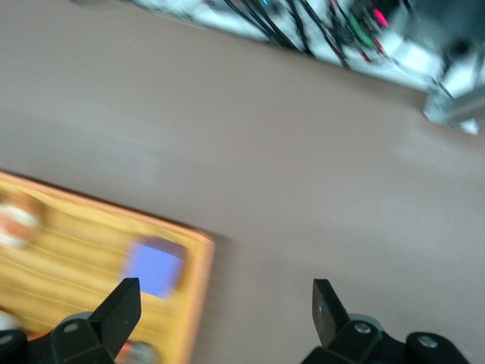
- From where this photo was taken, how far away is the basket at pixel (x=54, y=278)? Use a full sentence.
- Along the camera's viewing axis, the basket is 45.1 centimetres out.
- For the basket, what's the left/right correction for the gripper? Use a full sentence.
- Measured sideways from the fingers, the position of the basket is 28.5 centimetres left.
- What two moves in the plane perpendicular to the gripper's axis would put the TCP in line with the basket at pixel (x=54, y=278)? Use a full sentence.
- Aligning the claw with the basket at pixel (x=54, y=278) in the gripper frame takes 28.5 centimetres left and 10.7 centimetres down.
